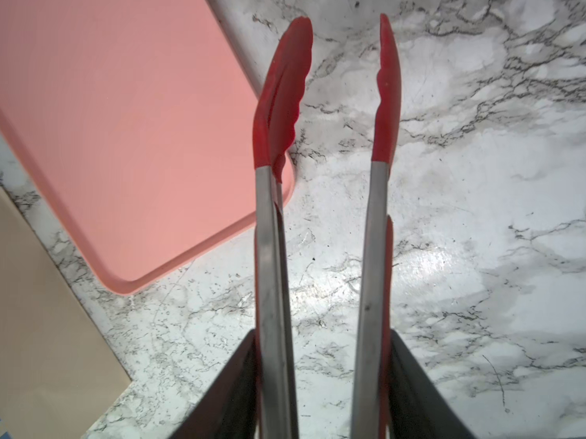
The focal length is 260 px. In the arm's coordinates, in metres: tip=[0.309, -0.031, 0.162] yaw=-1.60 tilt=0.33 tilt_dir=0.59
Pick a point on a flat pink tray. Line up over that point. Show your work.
Flat pink tray: pixel (100, 90)
Spot straight below the gripper: (320, 345)
Gap right in the image ≈ -0.246 m
Gap up in the image ≈ 0.109 m
Image right, in the arm's axes = (cos(yaw), sin(yaw)) = (cos(-1.60), sin(-1.60)) = (-0.029, -1.000)
Image up, in the arm's axes = (-sin(yaw), cos(yaw)) = (1.000, -0.029)
Move = gap right * image right + gap up * image up = -0.246 * (-0.029, -1.000) + 0.109 * (1.000, -0.029) = (0.116, 0.243) m
Target = tip + move = (0.309, -0.031) + (0.116, 0.243) = (0.425, 0.212) m
Distance to move = sqrt(0.116^2 + 0.243^2) = 0.269 m
Lined up already (within 0.02 m)? 0.269 >= 0.02, so no
